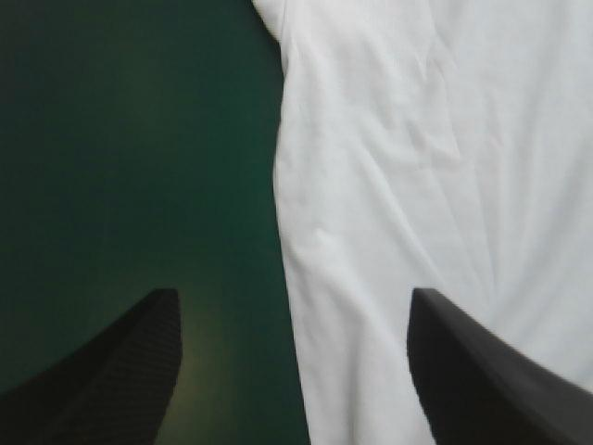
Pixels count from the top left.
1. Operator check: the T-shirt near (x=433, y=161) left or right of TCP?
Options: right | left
right
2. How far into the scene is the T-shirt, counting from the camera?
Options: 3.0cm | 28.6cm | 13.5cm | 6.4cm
28.6cm
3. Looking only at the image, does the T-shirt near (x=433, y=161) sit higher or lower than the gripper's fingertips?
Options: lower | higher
higher
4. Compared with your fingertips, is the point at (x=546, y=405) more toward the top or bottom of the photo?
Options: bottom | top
bottom
